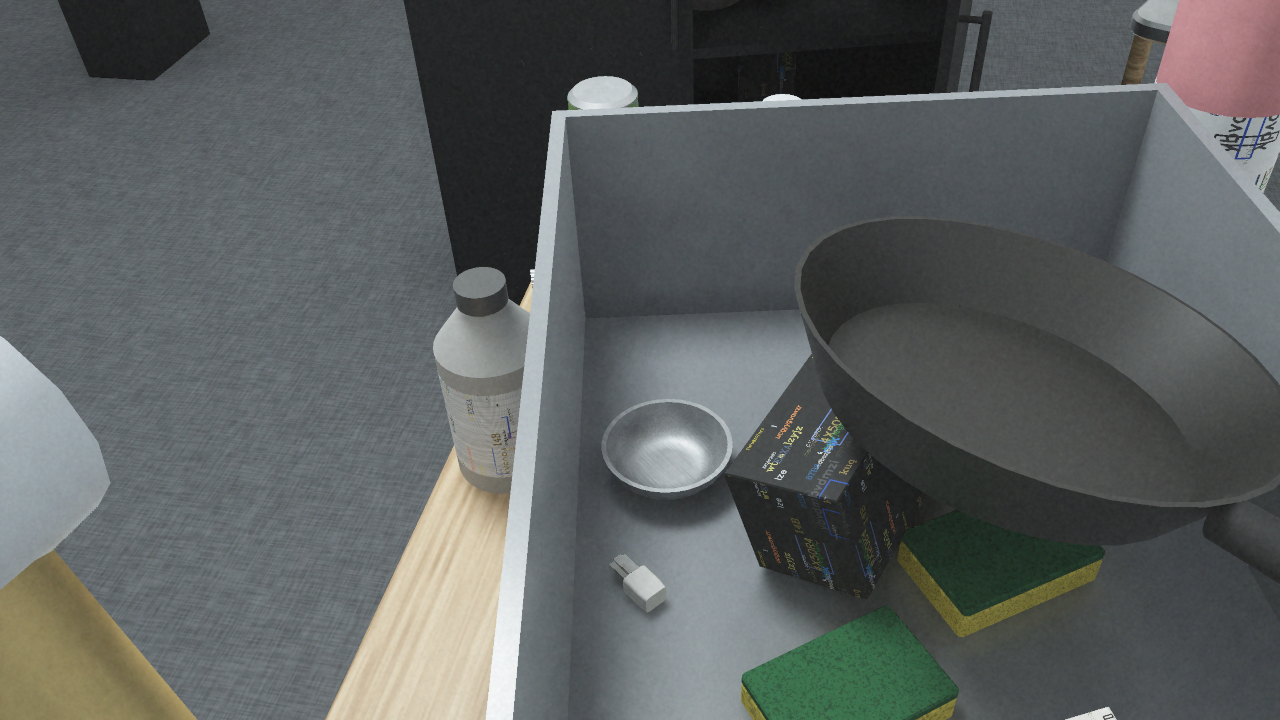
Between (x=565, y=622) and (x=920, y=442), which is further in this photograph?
(x=565, y=622)

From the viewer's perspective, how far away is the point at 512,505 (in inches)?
16.83

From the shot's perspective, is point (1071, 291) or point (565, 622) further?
point (1071, 291)

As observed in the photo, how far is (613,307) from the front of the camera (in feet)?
2.57

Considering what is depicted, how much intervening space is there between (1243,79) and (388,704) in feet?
2.07

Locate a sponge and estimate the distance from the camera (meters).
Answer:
(990, 569), 0.566 meters

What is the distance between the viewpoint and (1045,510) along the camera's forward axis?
42.5 centimetres

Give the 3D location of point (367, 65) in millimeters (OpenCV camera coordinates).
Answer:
(-691, -747, 2657)

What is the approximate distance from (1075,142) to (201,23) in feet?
8.78

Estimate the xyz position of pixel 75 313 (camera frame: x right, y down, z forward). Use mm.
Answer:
(-1029, -85, 1908)

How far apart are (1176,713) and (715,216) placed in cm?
40.8

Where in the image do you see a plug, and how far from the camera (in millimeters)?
(638,583), 584 millimeters

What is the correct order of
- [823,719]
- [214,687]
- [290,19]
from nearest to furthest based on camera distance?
[823,719] < [214,687] < [290,19]

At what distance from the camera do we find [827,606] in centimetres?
58.3

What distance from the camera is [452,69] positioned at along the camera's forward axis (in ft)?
5.08

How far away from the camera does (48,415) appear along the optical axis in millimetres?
219

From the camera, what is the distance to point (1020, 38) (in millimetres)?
2611

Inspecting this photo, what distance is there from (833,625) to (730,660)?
0.06 meters

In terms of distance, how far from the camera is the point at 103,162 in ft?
7.65
